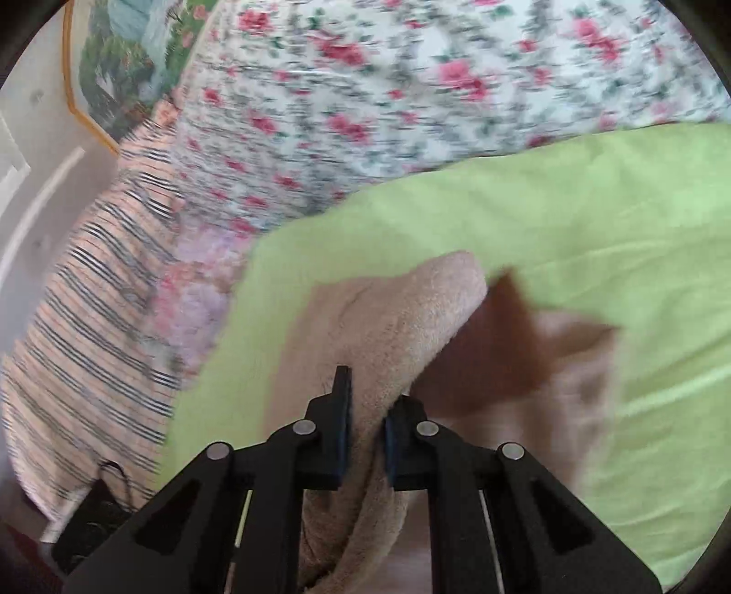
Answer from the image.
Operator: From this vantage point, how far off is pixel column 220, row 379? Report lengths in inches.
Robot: 18.6
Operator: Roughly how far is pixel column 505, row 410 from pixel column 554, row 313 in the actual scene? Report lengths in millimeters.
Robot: 72
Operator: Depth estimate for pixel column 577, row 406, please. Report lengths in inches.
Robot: 4.7
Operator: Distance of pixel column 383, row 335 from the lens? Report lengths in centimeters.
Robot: 11.3
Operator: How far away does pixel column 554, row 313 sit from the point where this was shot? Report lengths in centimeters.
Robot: 15.7
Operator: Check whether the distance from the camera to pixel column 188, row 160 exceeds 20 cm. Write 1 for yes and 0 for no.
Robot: 1
